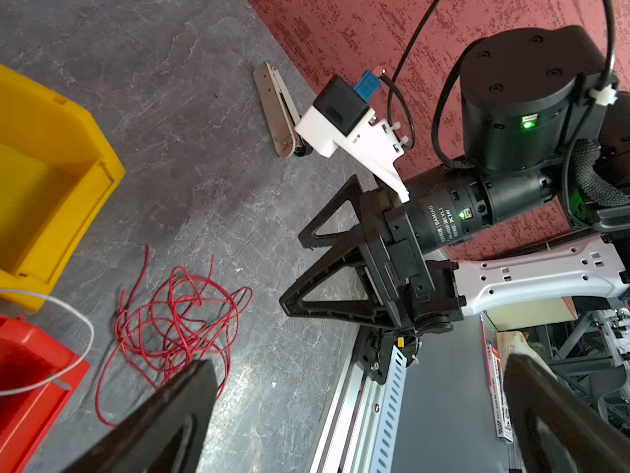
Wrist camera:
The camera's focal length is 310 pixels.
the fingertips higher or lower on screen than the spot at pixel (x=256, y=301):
lower
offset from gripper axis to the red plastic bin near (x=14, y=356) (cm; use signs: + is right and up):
(-20.2, -6.9)
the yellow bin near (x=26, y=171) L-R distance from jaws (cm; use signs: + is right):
-27.2
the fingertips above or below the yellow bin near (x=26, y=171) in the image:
below
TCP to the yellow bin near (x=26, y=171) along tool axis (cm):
16.9
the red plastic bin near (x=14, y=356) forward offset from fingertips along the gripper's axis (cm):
5.8
